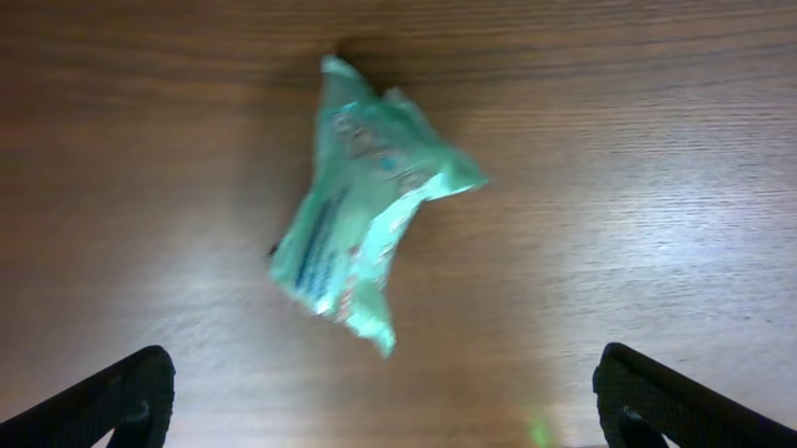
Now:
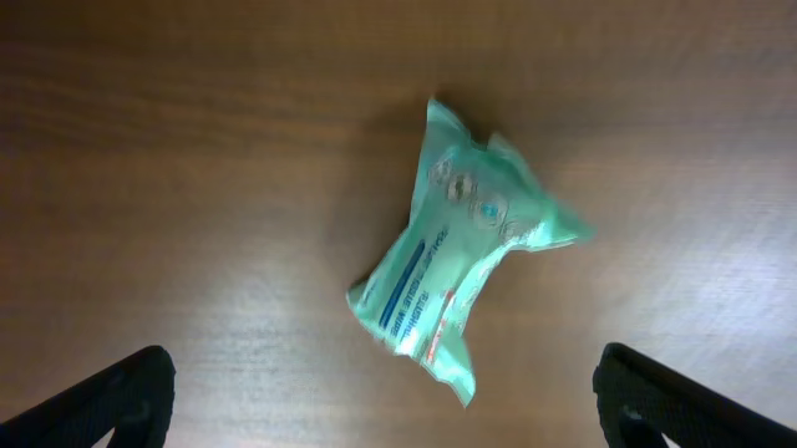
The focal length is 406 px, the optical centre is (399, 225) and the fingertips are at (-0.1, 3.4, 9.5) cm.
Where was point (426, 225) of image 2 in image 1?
[330, 184]
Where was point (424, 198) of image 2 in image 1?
[328, 156]
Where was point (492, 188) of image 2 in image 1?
[391, 142]
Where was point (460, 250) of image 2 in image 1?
[361, 206]
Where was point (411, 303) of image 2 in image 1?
[320, 263]
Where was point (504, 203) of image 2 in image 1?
[403, 156]
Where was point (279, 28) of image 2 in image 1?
out of view
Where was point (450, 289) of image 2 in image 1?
[354, 245]
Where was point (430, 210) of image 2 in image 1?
[334, 169]
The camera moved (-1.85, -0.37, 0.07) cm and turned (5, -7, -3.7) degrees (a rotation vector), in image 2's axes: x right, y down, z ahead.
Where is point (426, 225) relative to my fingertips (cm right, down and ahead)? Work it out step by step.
Same point in image 1: (330, 184)
Lens distortion: small
With the camera's turn undone = (330, 184) rotated by (-5, 7, 3.7) degrees = (382, 217)
Parallax in x = 382 - 426 = -44 px
Pixels from centre = 382 - 399 = -17 px
Depth = (focal length * move right - pixels from centre * move ahead) / parallax = (406 * (-1.85) - (-17) * 0.07) / (-44) = (-751.1 - (-1.19)) / (-44) = -749.91 / (-44) = 17.0 cm
Right of the camera = (x - centre x) * depth / focal length = (426 - 399) * 17.0 / 406 = 1.1 cm
Down from the camera = (y - centre y) * depth / focal length = (225 - 225) * 17.0 / 406 = 0.0 cm
From the fingertips = (right, down, depth) - fingertips = (1.1, 0.0, 17.0) - (-0.1, 3.4, 9.5) = (1.2, -3.4, 7.5) cm
Is that point where the fingertips would close? no
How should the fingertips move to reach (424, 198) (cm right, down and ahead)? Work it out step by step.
Same point in image 1: (328, 156)
Lens distortion: small
With the camera's turn undone = (328, 156) rotated by (-5, 7, 3.7) degrees = (382, 190)
Parallax in x = 382 - 424 = -42 px
Pixels from centre = 382 - 399 = -17 px
Depth = (focal length * move right - pixels from centre * move ahead) / parallax = (406 * (-1.85) - (-17) * 0.07) / (-42) = (-751.1 - (-1.19)) / (-42) = -749.91 / (-42) = 17.9 cm
Right of the camera = (x - centre x) * depth / focal length = (424 - 399) * 17.9 / 406 = 1.1 cm
Down from the camera = (y - centre y) * depth / focal length = (198 - 225) * 17.9 / 406 = -1.2 cm
From the fingertips = (right, down, depth) - fingertips = (1.1, -1.2, 17.9) - (-0.1, 3.4, 9.5) = (1.2, -4.6, 8.4) cm
Is that point where the fingertips would close? no
